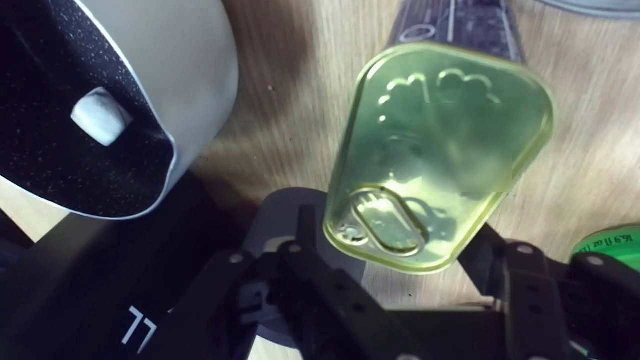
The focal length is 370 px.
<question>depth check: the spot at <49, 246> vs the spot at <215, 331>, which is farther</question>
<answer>The spot at <49, 246>.</answer>
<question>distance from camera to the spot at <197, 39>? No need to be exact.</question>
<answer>Approximately 16 centimetres.</answer>
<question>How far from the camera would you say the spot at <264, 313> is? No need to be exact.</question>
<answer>Approximately 12 centimetres.</answer>
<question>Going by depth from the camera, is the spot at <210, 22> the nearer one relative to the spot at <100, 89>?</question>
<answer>Yep.</answer>
